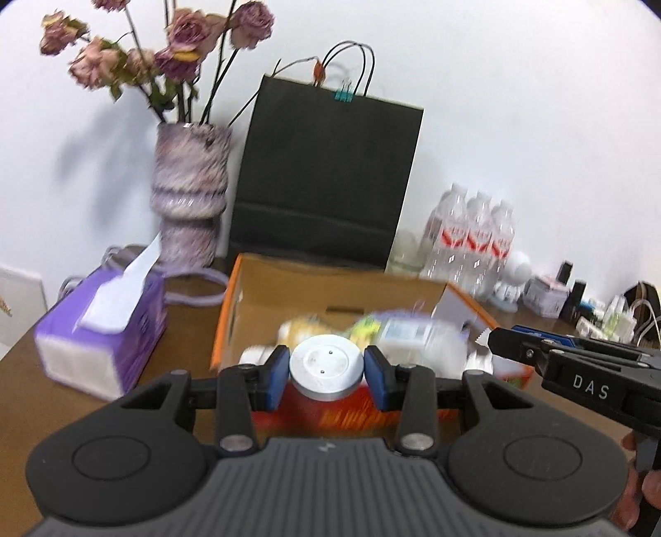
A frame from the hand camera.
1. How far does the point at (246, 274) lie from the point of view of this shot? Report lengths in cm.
42.2cm
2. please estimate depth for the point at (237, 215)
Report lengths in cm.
45.4cm
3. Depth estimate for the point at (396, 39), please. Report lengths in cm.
45.1cm
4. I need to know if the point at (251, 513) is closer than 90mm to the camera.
yes
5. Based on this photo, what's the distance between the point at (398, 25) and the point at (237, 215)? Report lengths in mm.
479mm
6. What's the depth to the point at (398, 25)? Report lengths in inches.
17.2in
